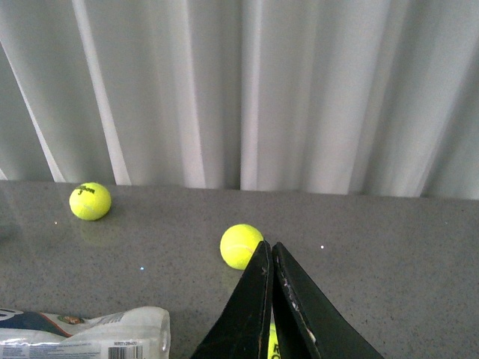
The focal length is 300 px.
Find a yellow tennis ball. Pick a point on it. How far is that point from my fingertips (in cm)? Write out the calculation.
Where the fingertips would meet: at (263, 250), depth: about 10.0 cm
Yellow tennis ball: at (90, 200), depth: about 52.8 cm
Forward = object depth - fingertip depth = 52.8 - 10.0 = 42.8 cm
Right of the fingertips: about -27.3 cm
Down from the fingertips: about 0.8 cm
Total distance = sqrt(forward^2 + right^2 + down^2) = sqrt(42.8^2 + (-27.3)^2 + 0.8^2) = 50.8 cm
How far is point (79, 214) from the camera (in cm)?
53.3
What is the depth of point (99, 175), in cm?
69.9
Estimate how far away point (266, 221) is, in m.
0.562
